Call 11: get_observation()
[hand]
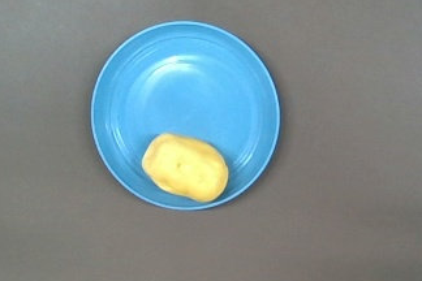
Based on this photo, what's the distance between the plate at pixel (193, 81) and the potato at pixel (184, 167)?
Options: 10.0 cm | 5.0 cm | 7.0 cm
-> 10.0 cm
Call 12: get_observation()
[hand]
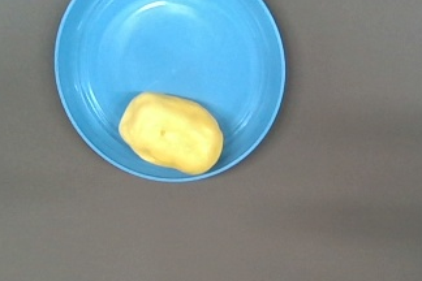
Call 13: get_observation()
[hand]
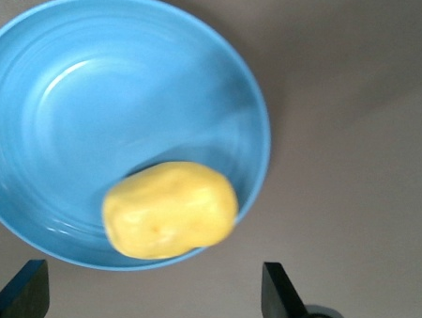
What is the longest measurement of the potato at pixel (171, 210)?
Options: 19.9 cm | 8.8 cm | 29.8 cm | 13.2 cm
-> 8.8 cm
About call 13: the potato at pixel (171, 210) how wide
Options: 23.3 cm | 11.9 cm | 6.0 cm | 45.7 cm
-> 6.0 cm
